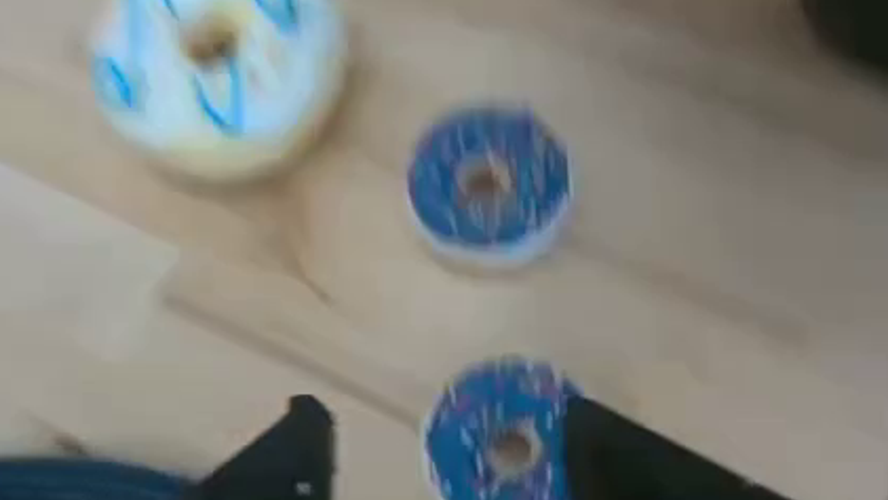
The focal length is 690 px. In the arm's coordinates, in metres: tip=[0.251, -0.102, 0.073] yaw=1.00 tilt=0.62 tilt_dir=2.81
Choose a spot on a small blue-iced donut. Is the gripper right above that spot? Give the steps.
Small blue-iced donut: at (494, 448)
Where the gripper would land: (473, 444)
Offset right in the image ≈ 0.006 m
Offset up in the image ≈ -0.001 m
Image right, in the arm's axes = (cos(yaw), sin(yaw)) = (cos(1.00), sin(1.00)) = (0.540, 0.841)
Image up, in the arm's axes = (-sin(yaw), cos(yaw)) = (-0.841, 0.540)
Move = offset right × image right + offset up × image up = 0.006 × (0.540, 0.841) + (-0.001) × (-0.841, 0.540) = (0.004, 0.005) m
Target = tip + move = (0.251, -0.102) + (0.004, 0.005) = (0.255, -0.097) m
Distance to move = √(0.004² + 0.005²) = 0.006 m
Lined up (within 0.02 m)? 0.006 < 0.02, so yes
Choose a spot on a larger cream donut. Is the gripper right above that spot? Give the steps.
Larger cream donut: at (218, 49)
Where the gripper would land: (473, 444)
Offset right in the image ≈ -0.071 m
Offset up in the image ≈ 0.117 m
Image right, in the arm's axes = (cos(yaw), sin(yaw)) = (cos(1.00), sin(1.00)) = (0.540, 0.841)
Image up, in the arm's axes = (-sin(yaw), cos(yaw)) = (-0.841, 0.540)
Move = offset right × image right + offset up × image up = -0.071 × (0.540, 0.841) + 0.117 × (-0.841, 0.540) = (-0.137, 0.003) m
Target = tip + move = (0.251, -0.102) + (-0.137, 0.003) = (0.114, -0.099) m
Distance to move = √((-0.137)² + 0.003²) = 0.137 m
Lined up (within 0.02 m)? 0.137 ≥ 0.02, so no
